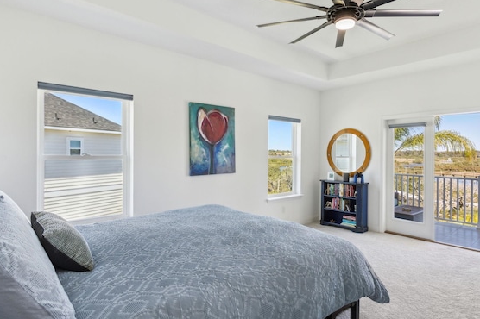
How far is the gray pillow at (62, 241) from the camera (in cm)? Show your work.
Edges: (46, 211), (80, 271)
True span ≈ 32.7 cm
Span in pixels = √((80 − 46)² + (271 − 211)²) = 69 px
Focal length ≈ 290 px
Distance = focal length × true span ÷ span in pixels = 290 × 32.7 ÷ 69 = 137.4 cm
